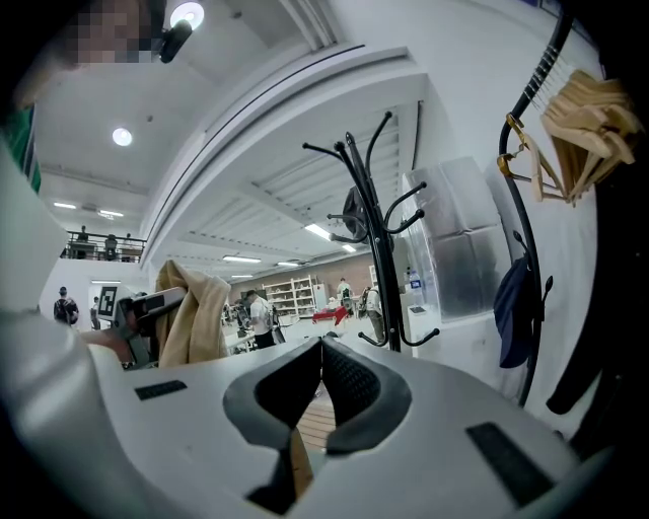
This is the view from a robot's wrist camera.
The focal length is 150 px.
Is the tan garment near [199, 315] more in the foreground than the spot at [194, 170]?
yes

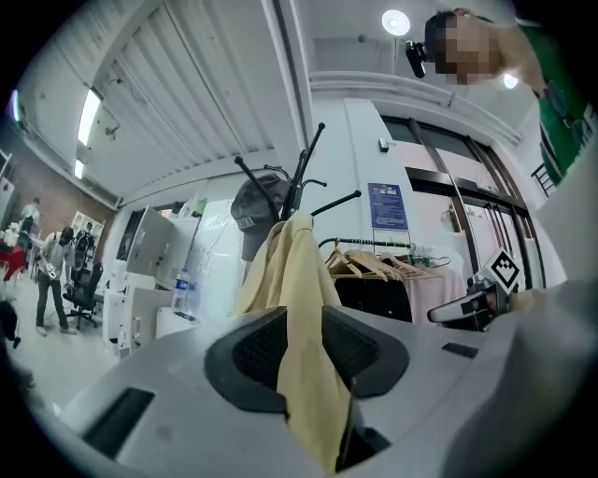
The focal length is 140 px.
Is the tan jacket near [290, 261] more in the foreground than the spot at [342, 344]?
no

